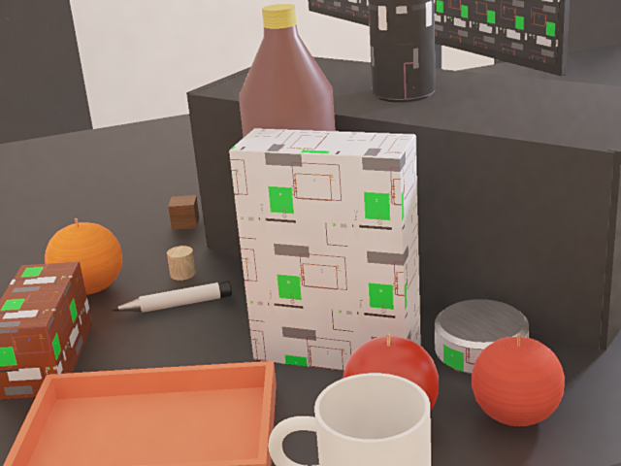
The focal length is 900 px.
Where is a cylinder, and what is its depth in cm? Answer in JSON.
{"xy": [180, 262], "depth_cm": 100.6}
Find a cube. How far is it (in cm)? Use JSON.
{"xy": [183, 212], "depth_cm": 113.3}
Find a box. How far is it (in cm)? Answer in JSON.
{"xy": [41, 326], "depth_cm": 79.1}
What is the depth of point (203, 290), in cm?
95.7
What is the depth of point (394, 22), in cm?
87.8
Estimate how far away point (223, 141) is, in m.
1.00
